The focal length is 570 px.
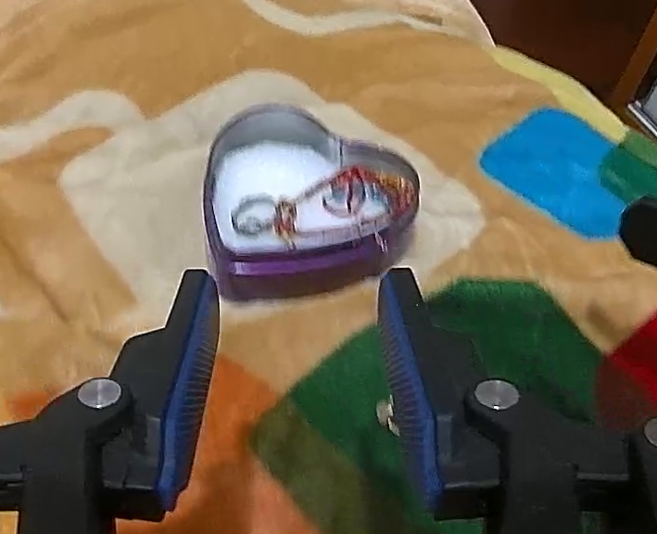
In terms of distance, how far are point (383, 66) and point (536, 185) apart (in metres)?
0.13

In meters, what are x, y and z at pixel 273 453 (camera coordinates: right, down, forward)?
(-0.019, 0.070, 0.202)

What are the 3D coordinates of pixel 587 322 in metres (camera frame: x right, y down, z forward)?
(0.120, 0.030, 0.247)

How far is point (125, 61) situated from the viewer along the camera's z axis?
0.30m

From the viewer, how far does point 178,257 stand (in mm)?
255

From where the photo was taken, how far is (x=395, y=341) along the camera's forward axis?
99mm

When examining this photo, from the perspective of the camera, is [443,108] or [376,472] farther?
[443,108]

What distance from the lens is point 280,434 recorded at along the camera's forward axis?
0.689 feet

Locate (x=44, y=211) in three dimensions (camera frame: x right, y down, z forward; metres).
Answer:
(-0.133, -0.021, 0.246)

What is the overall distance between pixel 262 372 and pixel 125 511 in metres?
0.15

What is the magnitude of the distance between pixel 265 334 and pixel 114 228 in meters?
0.09

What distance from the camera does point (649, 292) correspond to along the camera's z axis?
0.839ft

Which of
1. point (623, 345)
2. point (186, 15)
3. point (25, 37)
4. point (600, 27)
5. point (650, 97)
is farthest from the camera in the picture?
point (600, 27)

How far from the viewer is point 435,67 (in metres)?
0.36

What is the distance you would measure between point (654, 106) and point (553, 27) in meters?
0.58

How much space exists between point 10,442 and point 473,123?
31.1cm

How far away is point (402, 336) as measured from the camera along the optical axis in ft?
0.32

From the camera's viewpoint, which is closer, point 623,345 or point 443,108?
point 623,345

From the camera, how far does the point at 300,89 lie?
1.076 feet

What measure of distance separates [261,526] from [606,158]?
0.965 ft

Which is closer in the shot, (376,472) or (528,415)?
(528,415)

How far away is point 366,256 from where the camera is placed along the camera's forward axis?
0.24m

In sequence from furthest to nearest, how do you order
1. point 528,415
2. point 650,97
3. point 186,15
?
point 650,97, point 186,15, point 528,415
